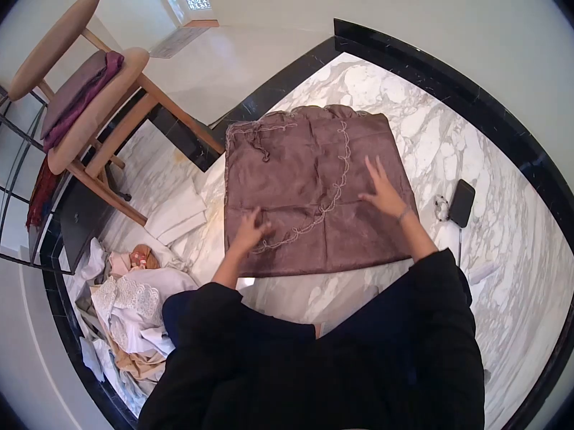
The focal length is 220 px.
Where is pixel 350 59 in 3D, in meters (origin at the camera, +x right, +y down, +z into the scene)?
(0.303, -0.730, 0.817)

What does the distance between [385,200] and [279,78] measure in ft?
2.375

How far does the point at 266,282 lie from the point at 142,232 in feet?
1.596

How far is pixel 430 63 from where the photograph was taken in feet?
2.353

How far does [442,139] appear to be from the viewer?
644mm

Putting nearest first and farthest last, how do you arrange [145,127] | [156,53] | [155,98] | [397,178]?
[155,98] < [397,178] < [145,127] < [156,53]

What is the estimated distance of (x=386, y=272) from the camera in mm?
564

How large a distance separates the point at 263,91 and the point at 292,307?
0.832 meters

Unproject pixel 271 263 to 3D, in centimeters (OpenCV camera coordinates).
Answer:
(-4.3, 13.7, 61.4)

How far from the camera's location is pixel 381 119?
0.680 m

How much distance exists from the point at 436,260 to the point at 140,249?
34.75 inches

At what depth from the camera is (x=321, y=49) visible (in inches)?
34.00

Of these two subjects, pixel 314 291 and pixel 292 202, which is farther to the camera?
pixel 292 202

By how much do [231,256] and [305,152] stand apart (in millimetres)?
411

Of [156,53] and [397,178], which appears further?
[156,53]

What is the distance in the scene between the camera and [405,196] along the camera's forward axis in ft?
1.932

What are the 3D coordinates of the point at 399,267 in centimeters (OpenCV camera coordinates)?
(32.3, 15.3, 56.1)

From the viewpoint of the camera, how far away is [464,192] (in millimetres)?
569

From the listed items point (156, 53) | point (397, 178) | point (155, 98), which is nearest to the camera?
point (155, 98)

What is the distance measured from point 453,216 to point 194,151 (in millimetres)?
1279

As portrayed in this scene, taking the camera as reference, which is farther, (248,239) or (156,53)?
(156,53)

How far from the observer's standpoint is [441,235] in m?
0.558

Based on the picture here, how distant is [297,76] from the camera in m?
0.824
